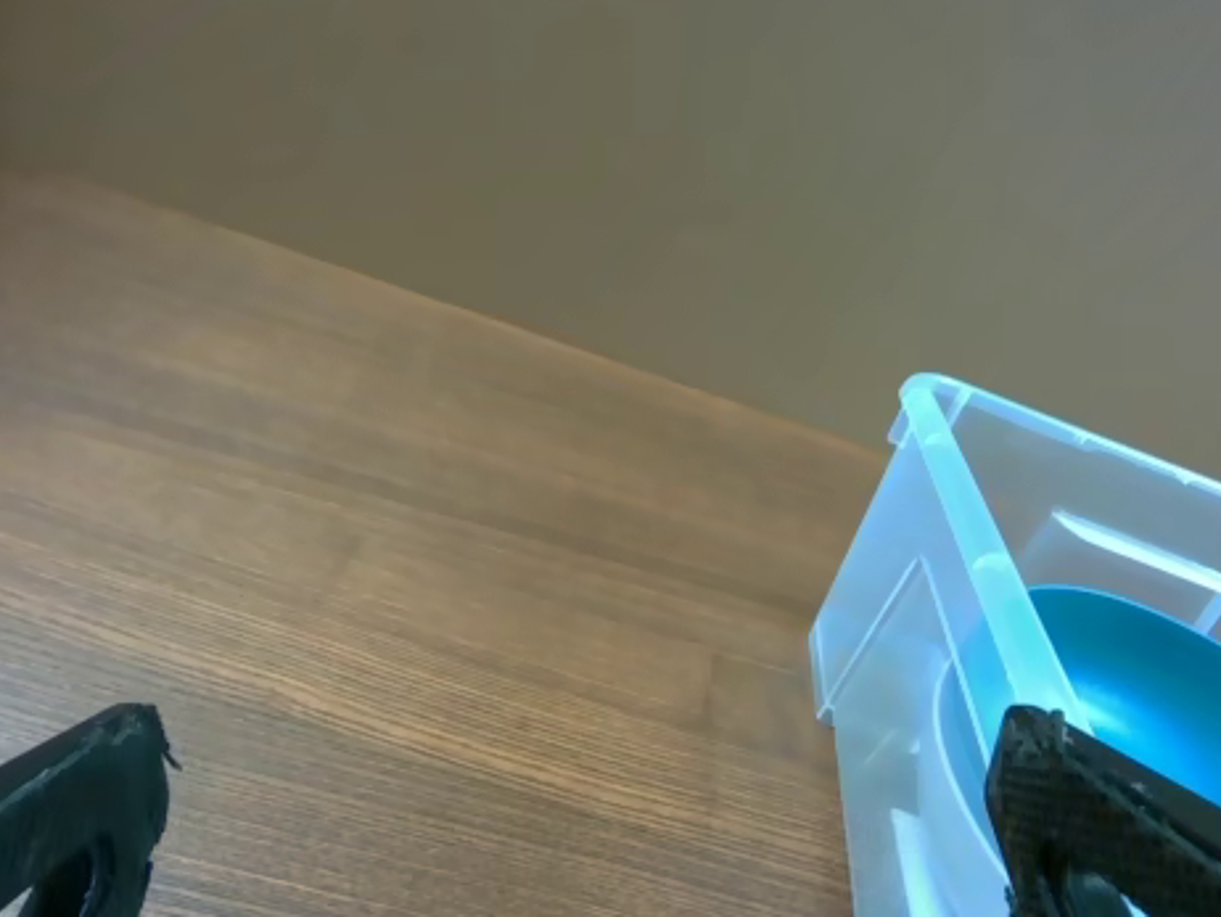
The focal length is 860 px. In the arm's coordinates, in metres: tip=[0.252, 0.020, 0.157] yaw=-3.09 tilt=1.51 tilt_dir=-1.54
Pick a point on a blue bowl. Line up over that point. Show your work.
Blue bowl: at (1217, 720)
Going straight down, the gripper lands: below the picture
Error right in the picture: about 0.318 m
Error up in the picture: about 0.187 m
Picture right, in the arm's axes = (cos(yaw), sin(yaw)) = (cos(-3.09), sin(-3.09)) = (-0.999, -0.052)
Picture up, in the arm's axes = (-sin(yaw), cos(yaw)) = (0.052, -0.999)
Move = error right * picture right + error up * picture up = 0.318 * (-0.999, -0.052) + 0.187 * (0.052, -0.999) = (-0.308, -0.203) m
New position = tip + move = (0.252, 0.020) + (-0.308, -0.203) = (-0.056, -0.183) m
Length of the move = sqrt((-0.308)^2 + (-0.203)^2) = 0.369 m
Lined up before the move (within 0.02 m)? 0.369 >= 0.02, so no
